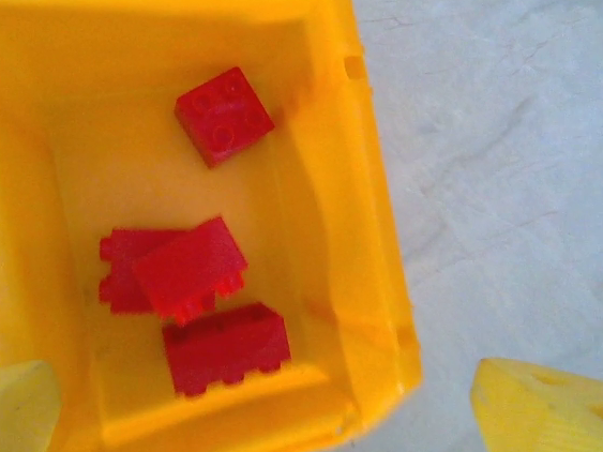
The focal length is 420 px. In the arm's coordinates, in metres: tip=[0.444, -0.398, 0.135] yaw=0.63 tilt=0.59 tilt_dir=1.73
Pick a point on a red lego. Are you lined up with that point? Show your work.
Red lego: pixel (222, 115)
Going straight down, the gripper lands at: (205, 324)
Gap right in the image ~ 0.007 m
Gap up in the image ~ 0.086 m
Image right, in the arm's axes = (cos(yaw), sin(yaw)) = (cos(0.63), sin(0.63)) = (0.808, 0.589)
Image up, in the arm's axes = (-sin(yaw), cos(yaw)) = (-0.589, 0.808)
Move = gap right * image right + gap up * image up = 0.007 * (0.808, 0.589) + 0.086 * (-0.589, 0.808) = (-0.045, 0.074) m
Goal = tip + move = (0.444, -0.398) + (-0.045, 0.074) = (0.399, -0.324) m
Length of the move = sqrt((-0.045)**2 + 0.074**2) = 0.087 m
Lined up (within 0.02 m)? 0.087 >= 0.02, so no
